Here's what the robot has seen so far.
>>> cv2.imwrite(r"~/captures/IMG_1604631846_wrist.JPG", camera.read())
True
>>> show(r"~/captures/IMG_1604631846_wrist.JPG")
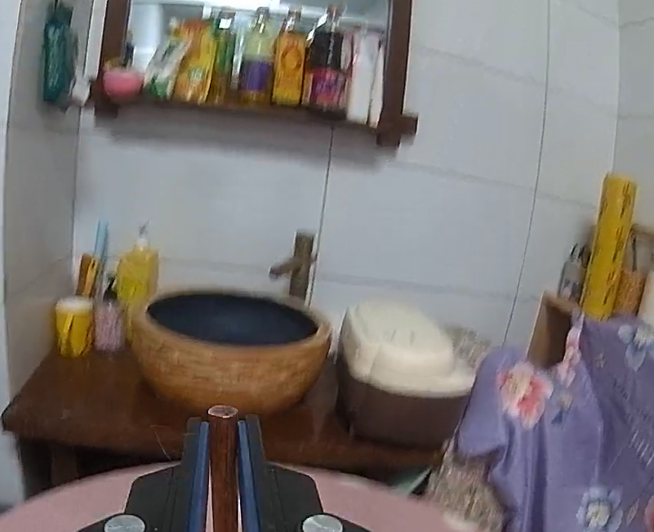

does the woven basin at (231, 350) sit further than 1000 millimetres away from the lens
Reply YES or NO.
NO.

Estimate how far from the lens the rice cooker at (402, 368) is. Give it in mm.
The camera's distance to the rice cooker at (402, 368) comes out to 774 millimetres.

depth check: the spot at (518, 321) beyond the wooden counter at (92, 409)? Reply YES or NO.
YES.

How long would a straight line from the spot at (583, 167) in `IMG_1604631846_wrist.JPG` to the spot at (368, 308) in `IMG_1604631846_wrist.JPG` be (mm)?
The distance of the spot at (583, 167) in `IMG_1604631846_wrist.JPG` from the spot at (368, 308) in `IMG_1604631846_wrist.JPG` is about 845 millimetres.

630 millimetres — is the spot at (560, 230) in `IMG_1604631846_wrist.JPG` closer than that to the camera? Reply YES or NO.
NO.

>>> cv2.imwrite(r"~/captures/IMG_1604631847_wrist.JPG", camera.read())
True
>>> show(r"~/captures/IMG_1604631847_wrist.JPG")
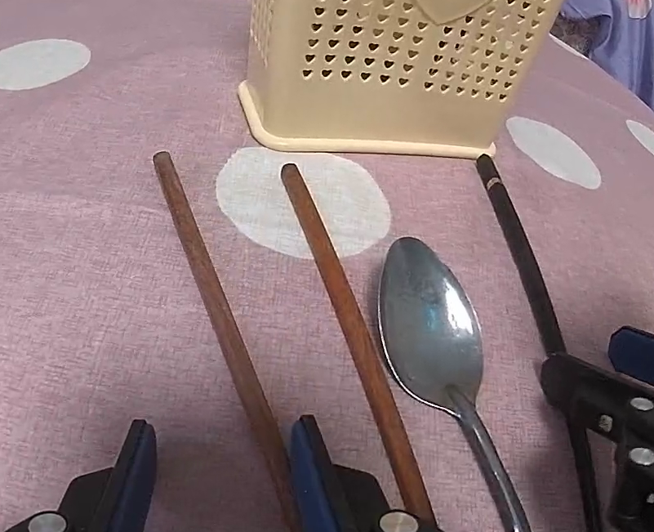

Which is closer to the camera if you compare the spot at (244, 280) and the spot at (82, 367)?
Weighing the spot at (244, 280) against the spot at (82, 367) for camera distance, the nearer is the spot at (82, 367).

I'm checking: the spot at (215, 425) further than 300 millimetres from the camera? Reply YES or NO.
NO.

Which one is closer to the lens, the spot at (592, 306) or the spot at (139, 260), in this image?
In this photo, of the spot at (592, 306) and the spot at (139, 260), the one closer to the camera is the spot at (139, 260).

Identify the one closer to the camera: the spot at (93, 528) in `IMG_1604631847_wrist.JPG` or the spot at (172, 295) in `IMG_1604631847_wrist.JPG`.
Measured from the camera, the closer of the spot at (93, 528) in `IMG_1604631847_wrist.JPG` and the spot at (172, 295) in `IMG_1604631847_wrist.JPG` is the spot at (93, 528) in `IMG_1604631847_wrist.JPG`.

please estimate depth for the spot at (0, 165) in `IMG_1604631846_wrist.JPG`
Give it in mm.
The range from the camera to the spot at (0, 165) in `IMG_1604631846_wrist.JPG` is 657 millimetres.

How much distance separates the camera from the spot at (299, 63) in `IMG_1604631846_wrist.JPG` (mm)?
The distance between the lens and the spot at (299, 63) in `IMG_1604631846_wrist.JPG` is 1020 millimetres.

